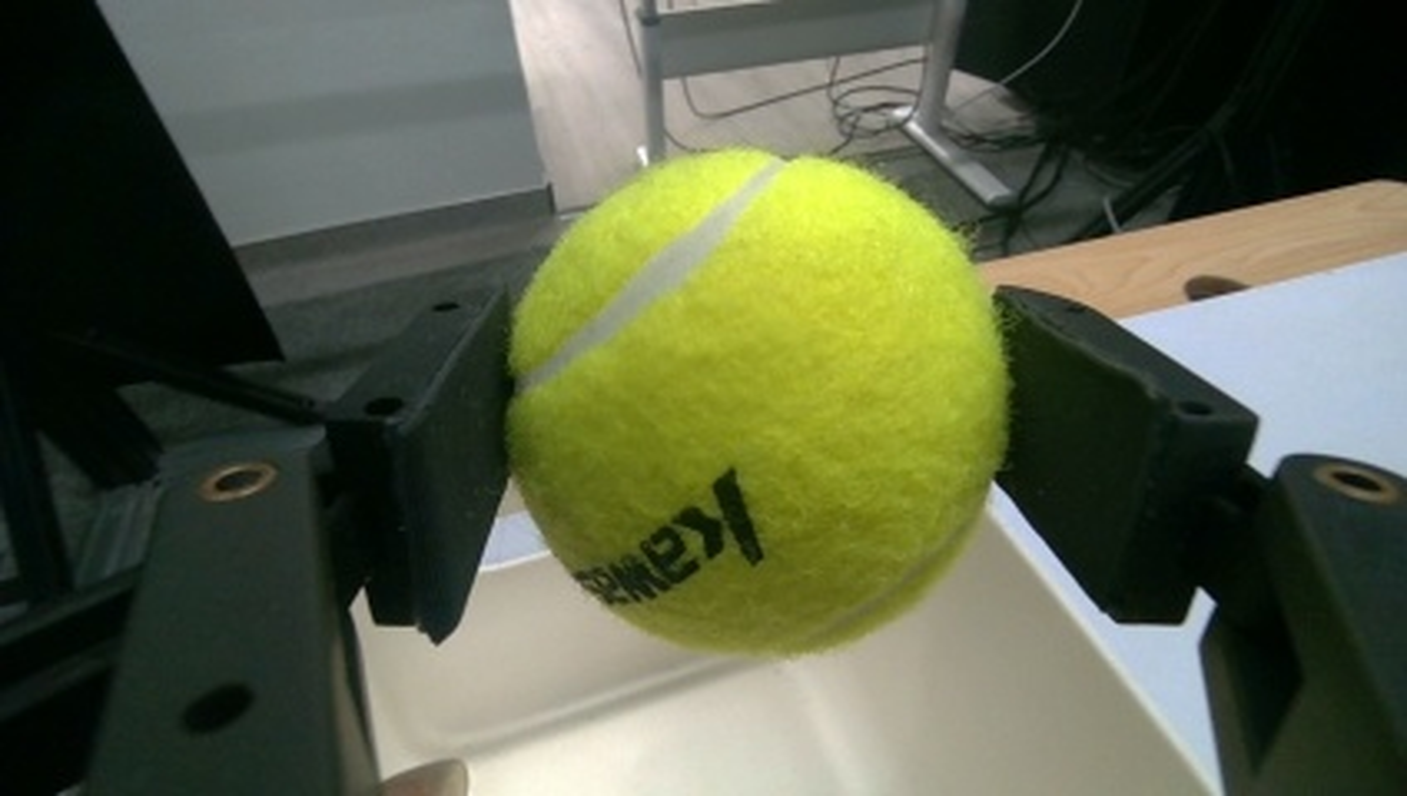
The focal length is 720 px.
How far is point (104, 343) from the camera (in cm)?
106.1
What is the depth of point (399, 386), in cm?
8.0
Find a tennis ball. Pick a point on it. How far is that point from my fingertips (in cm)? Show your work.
Where the fingertips would meet: at (734, 366), depth ≈ 10.8 cm
Tennis ball: at (758, 366), depth ≈ 8.1 cm
Forward = object depth - fingertip depth = 8.1 - 10.8 = -2.7 cm
Right of the fingertips ≈ 0.1 cm
Down from the fingertips ≈ 0.1 cm
Total distance = sqrt(forward^2 + right^2 + down^2) = sqrt((-2.7)^2 + 0.1^2 + 0.1^2) = 2.7 cm
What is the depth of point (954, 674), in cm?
21.4
